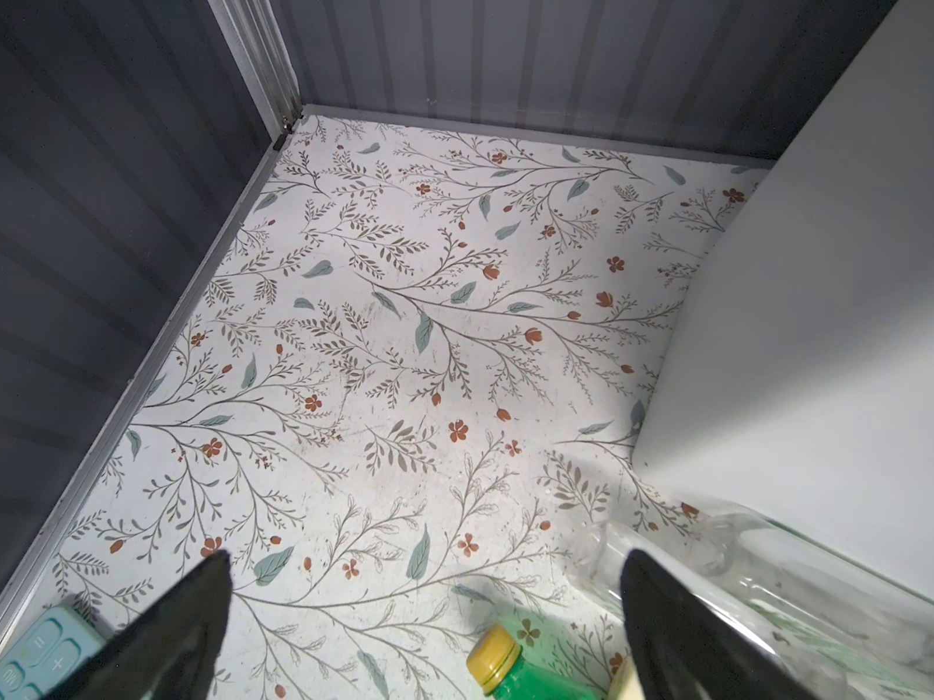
Sideways move to line up with the green bottle, please.
To be in line with the green bottle, the fingertips should slide 3.9 cm to the right.

Before grasping, in my camera's picture, do I need to go up or down to point straight at the green bottle?
To face the green bottle head-on, the arm should shift in its camera frame down.

Need depth of the green bottle from the camera.
The range from the camera to the green bottle is 22.1 cm.

